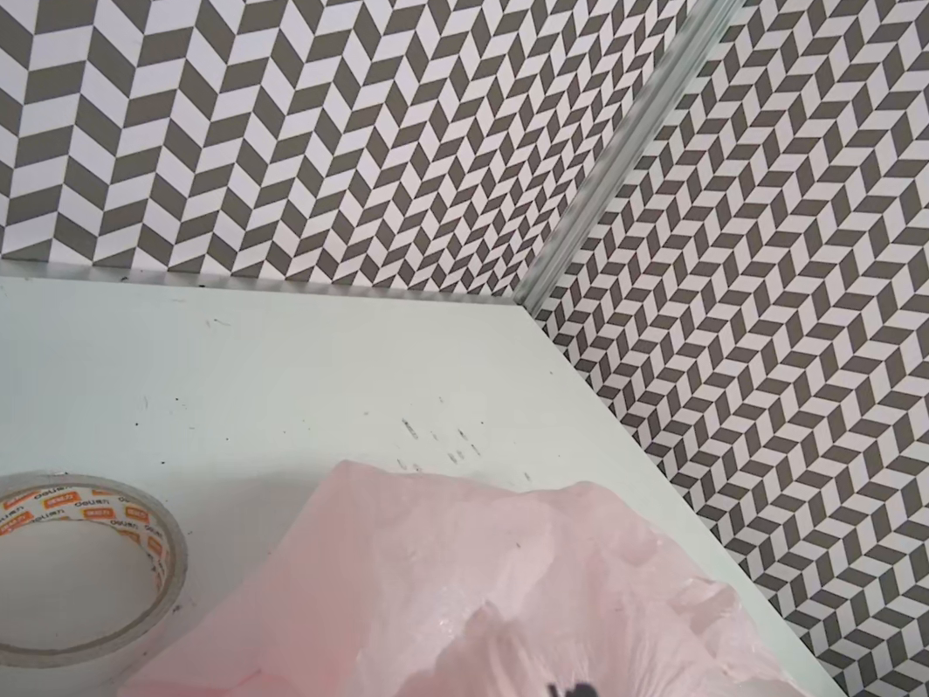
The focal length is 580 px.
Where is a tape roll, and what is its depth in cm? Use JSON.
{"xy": [10, 672], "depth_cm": 22.4}
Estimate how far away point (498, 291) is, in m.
0.786
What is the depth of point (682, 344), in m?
0.720
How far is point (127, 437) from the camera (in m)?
0.336
